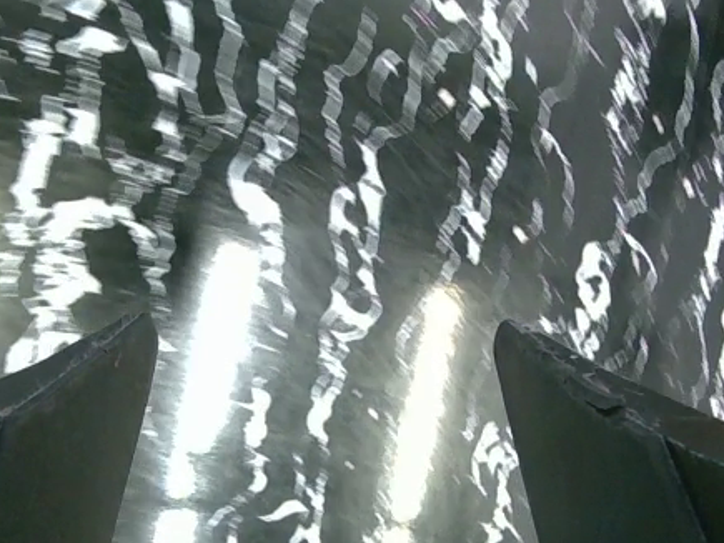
Query: How far is the surface at (445, 225) from where the picture was taken? Use a full sentence.
Result: The depth of the surface at (445, 225) is 0.361m.
Query: Which is the more distant of the surface at (37, 497) and the surface at (70, 75)? Use a full sentence.
Result: Between the surface at (37, 497) and the surface at (70, 75), the more distant from the lens is the surface at (70, 75).
Query: In this picture, how far from the camera is the surface at (243, 99)? Use a full sentence.
Result: The depth of the surface at (243, 99) is 0.311m.
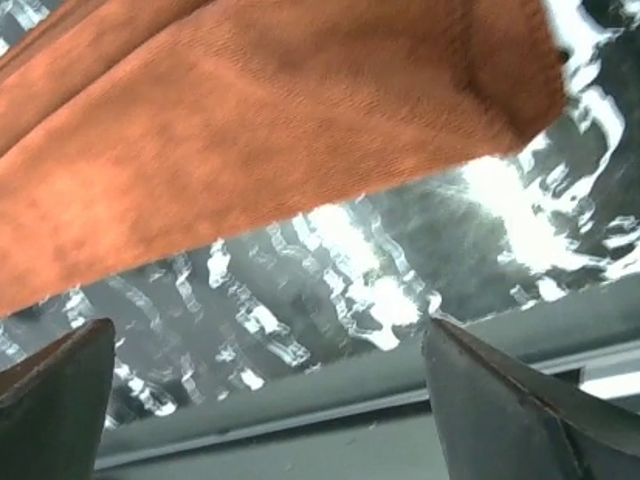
Query: How far is the surface at (567, 113) from where the picture was taken? Use a full sentence.
Result: The depth of the surface at (567, 113) is 0.206m.
Query: Which is the more distant of the surface at (513, 273) and the surface at (284, 349)? Use a full sentence.
Result: Between the surface at (513, 273) and the surface at (284, 349), the more distant from the lens is the surface at (284, 349).
Query: In this picture, how far from the camera is the surface at (614, 149)? Use a full sentence.
Result: The depth of the surface at (614, 149) is 0.206m.
